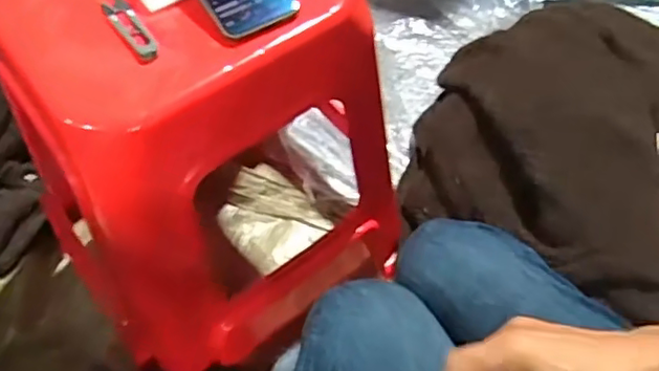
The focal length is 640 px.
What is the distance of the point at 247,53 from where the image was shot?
0.549 meters

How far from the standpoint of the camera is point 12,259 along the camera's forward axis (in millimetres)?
991

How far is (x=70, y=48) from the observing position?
55.8 centimetres

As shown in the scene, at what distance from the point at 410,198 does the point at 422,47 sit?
0.411 metres

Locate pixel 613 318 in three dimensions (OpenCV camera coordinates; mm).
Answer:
(235, 107, 530)

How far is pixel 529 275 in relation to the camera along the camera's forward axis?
528mm

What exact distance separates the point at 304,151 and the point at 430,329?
67.6 cm

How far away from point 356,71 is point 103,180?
0.253 meters

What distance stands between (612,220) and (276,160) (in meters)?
0.551

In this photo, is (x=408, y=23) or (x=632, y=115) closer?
(x=632, y=115)

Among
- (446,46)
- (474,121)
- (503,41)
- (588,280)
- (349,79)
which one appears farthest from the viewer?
(446,46)

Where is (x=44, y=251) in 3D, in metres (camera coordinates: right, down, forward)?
(-0.419, 0.092, 0.995)

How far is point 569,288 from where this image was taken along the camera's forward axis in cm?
53.0

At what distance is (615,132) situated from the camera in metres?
0.841

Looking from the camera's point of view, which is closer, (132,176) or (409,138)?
(132,176)

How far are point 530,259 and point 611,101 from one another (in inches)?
16.36

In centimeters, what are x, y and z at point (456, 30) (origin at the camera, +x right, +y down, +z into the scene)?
(26.3, -31.8, 127.3)

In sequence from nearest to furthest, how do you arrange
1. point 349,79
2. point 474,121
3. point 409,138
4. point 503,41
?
point 349,79 → point 474,121 → point 503,41 → point 409,138

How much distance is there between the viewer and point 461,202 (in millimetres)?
874

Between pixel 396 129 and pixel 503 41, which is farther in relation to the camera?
pixel 396 129

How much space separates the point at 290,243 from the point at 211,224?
0.516 feet

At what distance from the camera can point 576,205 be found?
31.45 inches

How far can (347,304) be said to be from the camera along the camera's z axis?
484 mm
